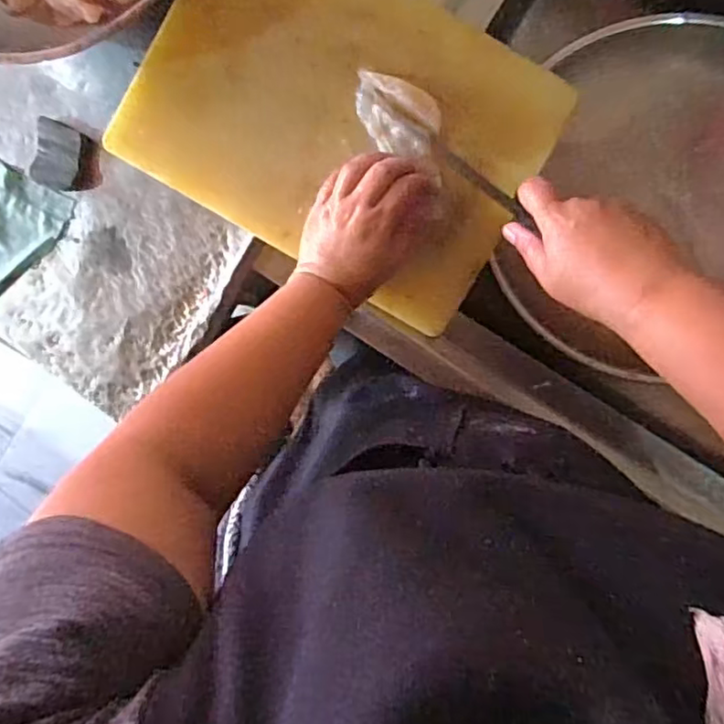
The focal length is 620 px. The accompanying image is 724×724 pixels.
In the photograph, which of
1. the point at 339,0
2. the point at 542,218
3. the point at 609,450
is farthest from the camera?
the point at 609,450

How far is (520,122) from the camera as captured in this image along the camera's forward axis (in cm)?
54.6

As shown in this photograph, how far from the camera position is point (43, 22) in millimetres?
546

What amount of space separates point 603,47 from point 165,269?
1.716ft

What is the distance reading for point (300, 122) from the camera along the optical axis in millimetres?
538

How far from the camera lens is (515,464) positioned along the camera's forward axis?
0.394 metres

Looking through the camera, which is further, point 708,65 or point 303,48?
point 708,65

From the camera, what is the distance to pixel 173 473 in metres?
0.380

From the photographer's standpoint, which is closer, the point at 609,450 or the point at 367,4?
the point at 367,4

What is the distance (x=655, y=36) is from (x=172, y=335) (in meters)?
0.583

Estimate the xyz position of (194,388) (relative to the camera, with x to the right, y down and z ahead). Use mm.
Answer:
(-109, 13, 402)

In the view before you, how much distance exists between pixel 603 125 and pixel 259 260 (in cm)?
41.4

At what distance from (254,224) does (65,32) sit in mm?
277

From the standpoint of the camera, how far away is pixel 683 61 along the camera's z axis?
2.051ft

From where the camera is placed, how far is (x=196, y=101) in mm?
528

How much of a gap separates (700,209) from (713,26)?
18.7 cm

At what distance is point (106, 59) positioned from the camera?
0.565 metres

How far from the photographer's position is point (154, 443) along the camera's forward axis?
377 millimetres

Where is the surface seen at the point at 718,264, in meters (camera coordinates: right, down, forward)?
(0.365, -0.108, 0.661)

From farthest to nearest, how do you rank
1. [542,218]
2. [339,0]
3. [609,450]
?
1. [609,450]
2. [339,0]
3. [542,218]

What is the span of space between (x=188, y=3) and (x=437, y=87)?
235 millimetres

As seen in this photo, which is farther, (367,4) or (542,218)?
(367,4)

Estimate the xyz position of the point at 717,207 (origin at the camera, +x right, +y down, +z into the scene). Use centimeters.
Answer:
(36.2, -16.5, 64.7)
